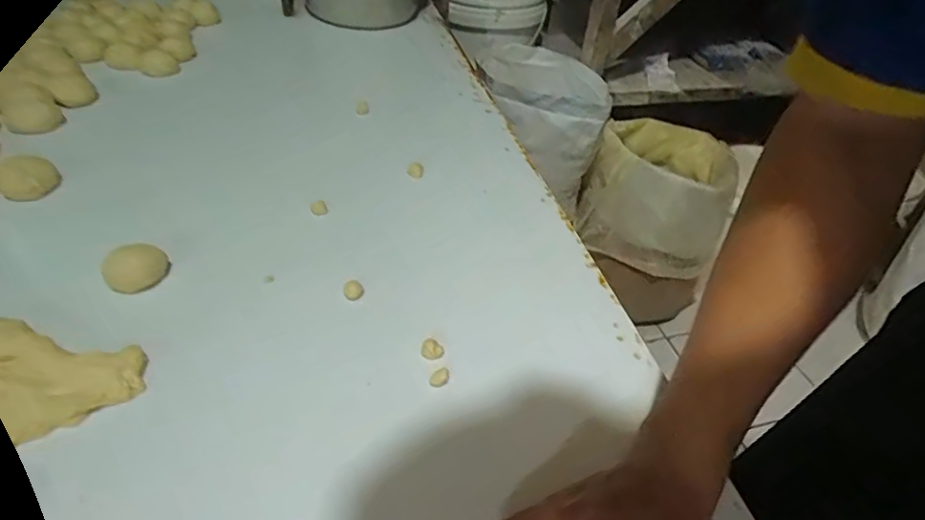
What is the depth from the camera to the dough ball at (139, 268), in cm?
50.7
